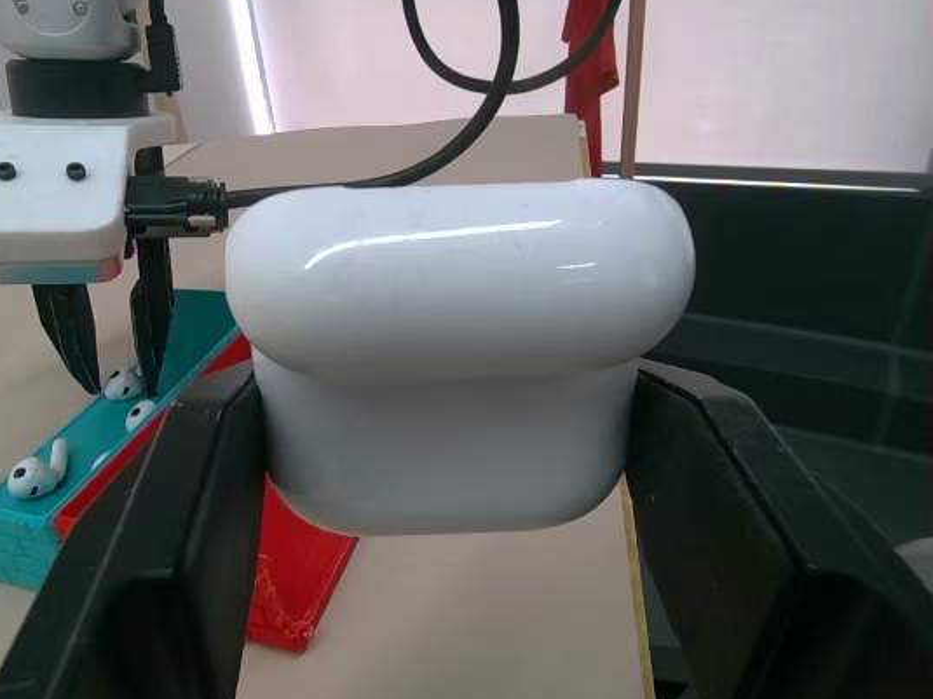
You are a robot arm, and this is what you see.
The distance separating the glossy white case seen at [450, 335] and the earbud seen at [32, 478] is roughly 21.6 cm.
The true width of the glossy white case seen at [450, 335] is 4.6 cm.
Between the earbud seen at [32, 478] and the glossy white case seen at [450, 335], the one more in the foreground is the glossy white case.
